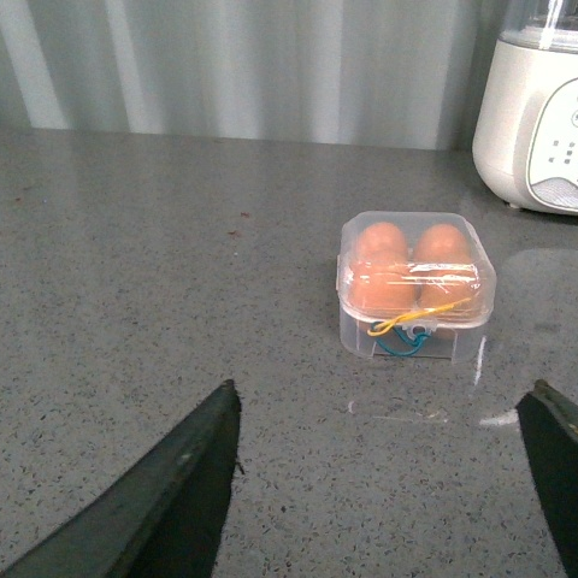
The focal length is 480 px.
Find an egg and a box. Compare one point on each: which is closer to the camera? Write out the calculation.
Egg: pixel (379, 237), depth ≈ 34.3 cm
Box: pixel (417, 277), depth ≈ 30.0 cm
Comparison: 30.0 < 34.3
Answer: box
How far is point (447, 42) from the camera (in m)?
0.675
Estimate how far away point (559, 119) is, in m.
0.461
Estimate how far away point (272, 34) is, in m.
0.675
